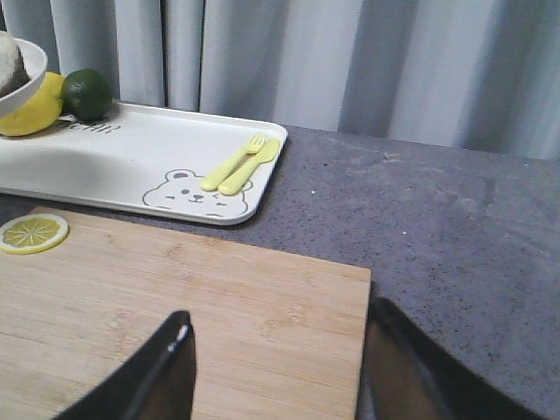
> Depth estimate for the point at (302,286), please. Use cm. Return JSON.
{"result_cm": 40.6}
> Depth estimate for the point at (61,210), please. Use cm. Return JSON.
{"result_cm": 50.3}
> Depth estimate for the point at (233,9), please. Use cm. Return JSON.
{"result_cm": 69.3}
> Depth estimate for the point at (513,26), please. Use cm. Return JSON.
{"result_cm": 64.7}
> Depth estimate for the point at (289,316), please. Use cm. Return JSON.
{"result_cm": 37.6}
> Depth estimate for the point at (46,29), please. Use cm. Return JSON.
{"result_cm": 80.4}
